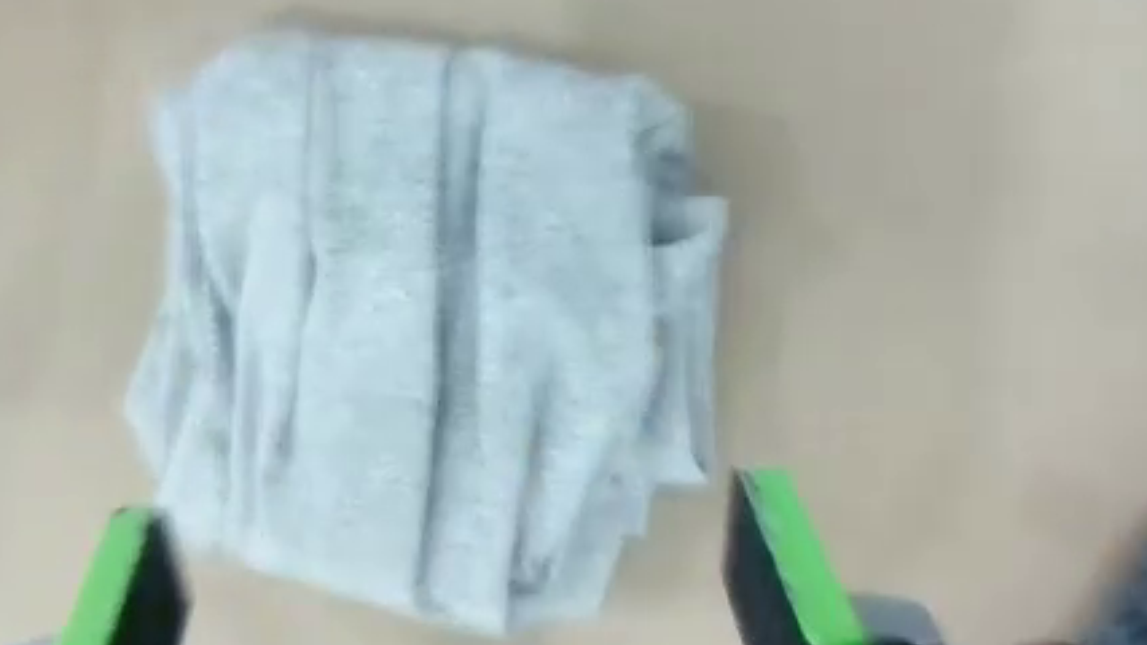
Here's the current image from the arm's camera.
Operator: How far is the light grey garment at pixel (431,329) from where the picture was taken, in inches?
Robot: approx. 10.4 inches
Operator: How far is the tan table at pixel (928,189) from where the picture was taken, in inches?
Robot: approx. 11.0 inches
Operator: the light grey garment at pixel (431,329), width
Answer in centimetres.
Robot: approx. 17.3 centimetres
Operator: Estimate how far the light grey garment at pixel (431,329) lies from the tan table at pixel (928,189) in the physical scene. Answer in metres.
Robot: approx. 0.155 metres
